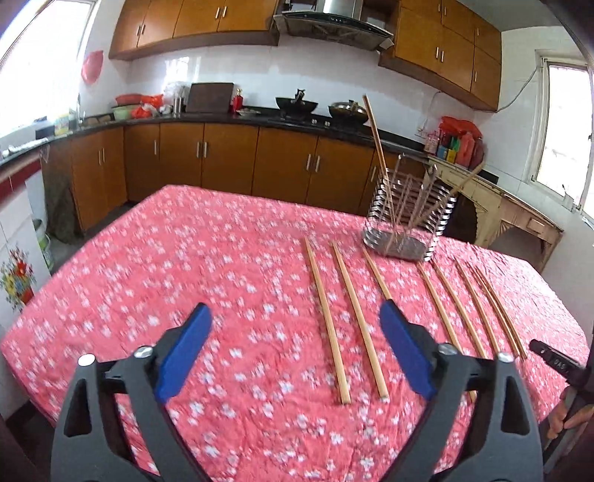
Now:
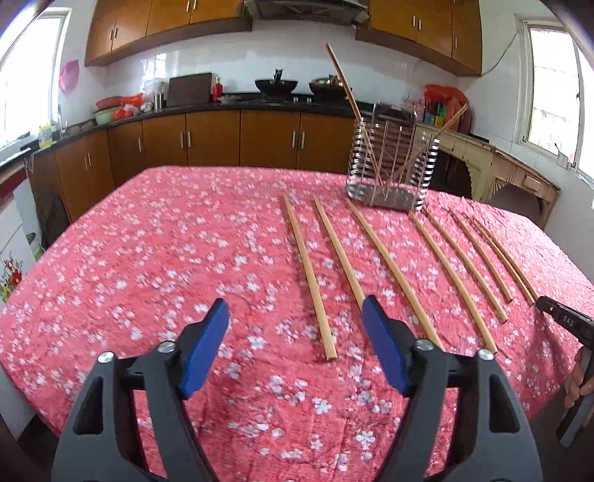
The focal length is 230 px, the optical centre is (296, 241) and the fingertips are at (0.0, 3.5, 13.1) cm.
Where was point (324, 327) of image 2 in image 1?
[341, 375]
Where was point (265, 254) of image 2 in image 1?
[290, 304]
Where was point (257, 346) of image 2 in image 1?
[287, 390]
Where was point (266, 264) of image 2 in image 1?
[291, 314]
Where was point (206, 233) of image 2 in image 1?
[234, 275]
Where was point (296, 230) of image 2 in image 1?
[318, 279]
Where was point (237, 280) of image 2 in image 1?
[266, 328]
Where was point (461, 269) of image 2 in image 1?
[458, 323]
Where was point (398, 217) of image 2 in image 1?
[408, 268]
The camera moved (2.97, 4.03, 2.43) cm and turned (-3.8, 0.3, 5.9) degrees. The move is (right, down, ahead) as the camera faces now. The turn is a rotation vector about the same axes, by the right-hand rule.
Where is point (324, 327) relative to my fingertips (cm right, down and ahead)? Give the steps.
Match in image 1: (341, 375)
Lens distortion: too large to triangulate
Depth by eye ≈ 15.5 cm
Right of the camera ≈ 2.0 cm
Down from the camera ≈ 6.2 cm
From the fingertips = (right, down, depth) − fingertips = (2.0, 6.2, 15.5) − (0.0, 3.5, 13.1) = (2.0, 2.7, 2.4) cm
Between the fingers? no
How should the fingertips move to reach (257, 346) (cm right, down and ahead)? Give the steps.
Match in image 1: (287, 390)
Lens distortion: too large to triangulate
Depth by eye ≈ 14.2 cm
Right of the camera ≈ -2.6 cm
Down from the camera ≈ 7.2 cm
From the fingertips = (right, down, depth) − fingertips = (-2.6, 7.2, 14.2) − (0.0, 3.5, 13.1) = (-2.6, 3.7, 1.1) cm
Between the fingers? no
